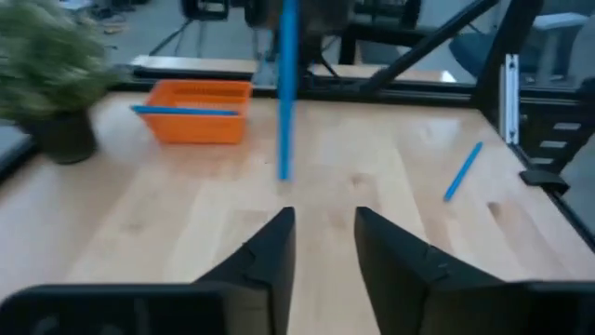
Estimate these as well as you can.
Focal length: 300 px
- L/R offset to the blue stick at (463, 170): right 22.6 centimeters
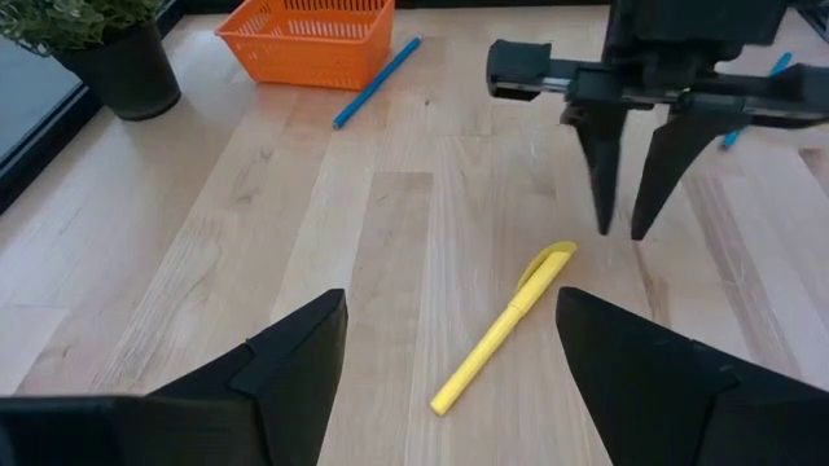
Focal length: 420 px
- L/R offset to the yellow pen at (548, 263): right 7.3 centimeters
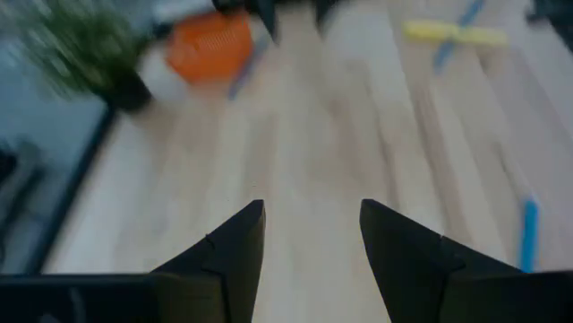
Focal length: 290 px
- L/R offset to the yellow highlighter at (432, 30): right 20.4 centimeters
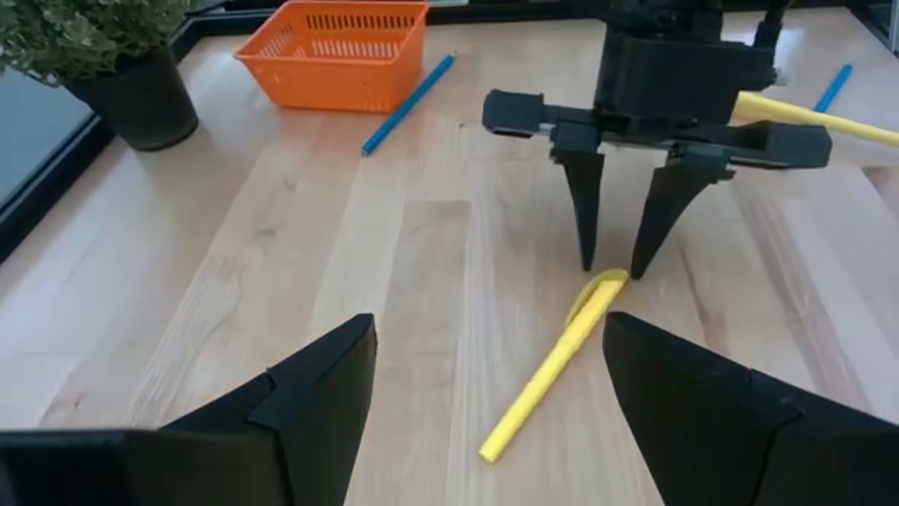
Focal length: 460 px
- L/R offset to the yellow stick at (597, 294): right 7.6 centimeters
